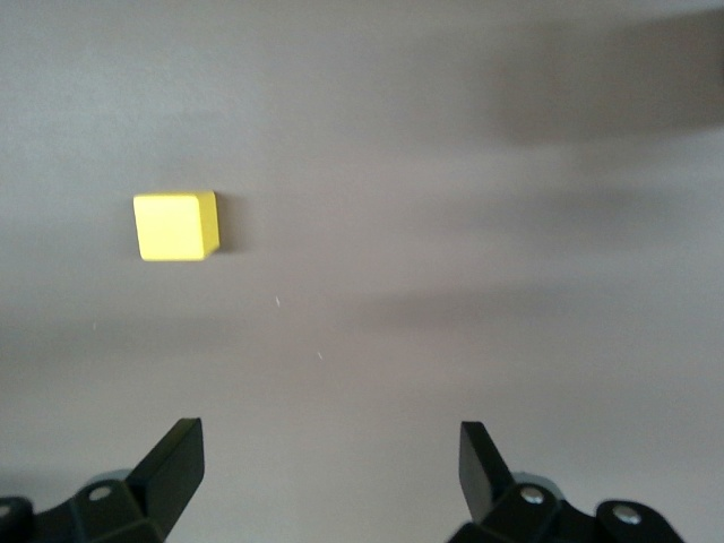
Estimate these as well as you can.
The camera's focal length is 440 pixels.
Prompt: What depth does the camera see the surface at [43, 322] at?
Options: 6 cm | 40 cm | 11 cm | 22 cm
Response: 40 cm

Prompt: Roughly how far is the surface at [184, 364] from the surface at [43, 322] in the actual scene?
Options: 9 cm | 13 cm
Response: 13 cm

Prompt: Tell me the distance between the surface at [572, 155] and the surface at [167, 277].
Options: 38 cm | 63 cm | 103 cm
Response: 38 cm

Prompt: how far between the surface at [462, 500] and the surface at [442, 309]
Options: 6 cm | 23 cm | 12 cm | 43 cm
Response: 23 cm

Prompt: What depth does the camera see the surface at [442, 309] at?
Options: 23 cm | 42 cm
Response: 42 cm

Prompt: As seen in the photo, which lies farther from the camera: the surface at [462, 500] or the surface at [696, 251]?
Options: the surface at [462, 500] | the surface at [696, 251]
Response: the surface at [462, 500]

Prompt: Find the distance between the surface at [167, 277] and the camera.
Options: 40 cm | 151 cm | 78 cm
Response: 40 cm

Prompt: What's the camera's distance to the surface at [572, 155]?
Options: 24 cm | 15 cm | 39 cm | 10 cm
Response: 39 cm

